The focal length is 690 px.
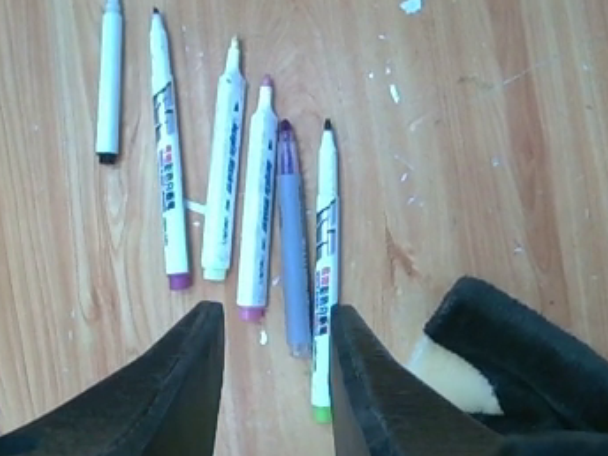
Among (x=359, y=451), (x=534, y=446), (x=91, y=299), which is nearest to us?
(x=534, y=446)

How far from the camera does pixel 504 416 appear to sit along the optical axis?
286mm

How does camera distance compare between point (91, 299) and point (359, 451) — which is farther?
point (91, 299)

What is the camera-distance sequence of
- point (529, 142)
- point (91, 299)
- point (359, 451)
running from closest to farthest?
point (359, 451) → point (529, 142) → point (91, 299)

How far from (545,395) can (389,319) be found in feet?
0.235

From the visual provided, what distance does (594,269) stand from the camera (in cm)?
29.5

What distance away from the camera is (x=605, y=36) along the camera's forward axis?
0.299m

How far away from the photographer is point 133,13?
0.330 m

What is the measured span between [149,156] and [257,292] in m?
0.084

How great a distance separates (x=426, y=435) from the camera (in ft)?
0.258

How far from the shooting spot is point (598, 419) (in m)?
0.271

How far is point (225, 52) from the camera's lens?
323 mm

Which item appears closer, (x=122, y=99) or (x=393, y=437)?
(x=393, y=437)

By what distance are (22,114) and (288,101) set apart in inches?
5.23

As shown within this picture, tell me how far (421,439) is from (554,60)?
26.3cm

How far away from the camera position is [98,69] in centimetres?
33.2

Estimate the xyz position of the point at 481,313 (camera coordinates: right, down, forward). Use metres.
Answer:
(0.073, 0.035, 0.283)

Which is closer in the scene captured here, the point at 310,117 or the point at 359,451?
the point at 359,451

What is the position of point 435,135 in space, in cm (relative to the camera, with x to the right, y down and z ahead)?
(5.9, -4.1, 30.8)

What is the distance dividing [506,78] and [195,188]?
149 millimetres

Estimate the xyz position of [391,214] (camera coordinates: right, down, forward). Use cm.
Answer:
(3.9, -0.6, 30.9)

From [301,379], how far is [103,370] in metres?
0.095

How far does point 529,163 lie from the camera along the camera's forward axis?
30.1cm
